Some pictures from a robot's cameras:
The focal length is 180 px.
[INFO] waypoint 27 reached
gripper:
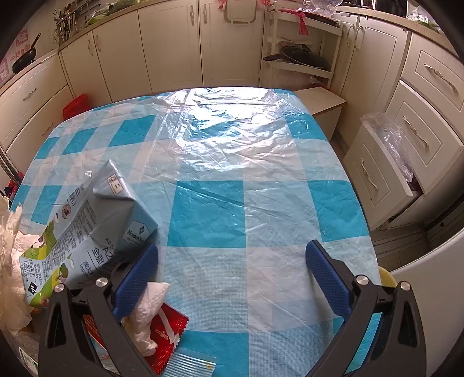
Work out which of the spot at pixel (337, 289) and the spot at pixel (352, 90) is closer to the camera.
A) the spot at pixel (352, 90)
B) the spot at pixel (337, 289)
B
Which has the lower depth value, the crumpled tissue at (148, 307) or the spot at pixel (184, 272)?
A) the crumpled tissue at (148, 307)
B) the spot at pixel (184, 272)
A
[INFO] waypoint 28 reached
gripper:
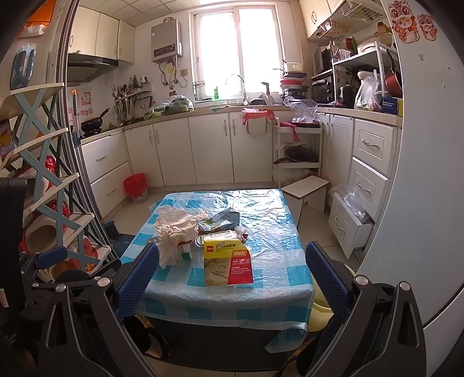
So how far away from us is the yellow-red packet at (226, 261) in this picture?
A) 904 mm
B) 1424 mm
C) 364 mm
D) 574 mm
C
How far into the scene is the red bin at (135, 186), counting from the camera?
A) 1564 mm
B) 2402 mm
A
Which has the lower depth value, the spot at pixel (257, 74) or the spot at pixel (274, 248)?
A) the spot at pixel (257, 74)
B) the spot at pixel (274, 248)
B
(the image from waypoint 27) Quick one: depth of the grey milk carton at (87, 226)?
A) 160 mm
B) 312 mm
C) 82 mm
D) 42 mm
C
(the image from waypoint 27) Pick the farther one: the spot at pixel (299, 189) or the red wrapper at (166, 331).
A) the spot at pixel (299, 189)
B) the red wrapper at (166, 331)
A
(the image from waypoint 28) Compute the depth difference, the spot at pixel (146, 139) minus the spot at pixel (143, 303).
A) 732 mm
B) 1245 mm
B
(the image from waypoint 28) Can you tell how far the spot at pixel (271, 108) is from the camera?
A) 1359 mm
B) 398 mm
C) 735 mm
A
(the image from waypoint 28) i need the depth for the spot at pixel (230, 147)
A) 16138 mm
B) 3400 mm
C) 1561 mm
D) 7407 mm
C
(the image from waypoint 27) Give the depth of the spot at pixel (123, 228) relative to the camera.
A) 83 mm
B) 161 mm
A
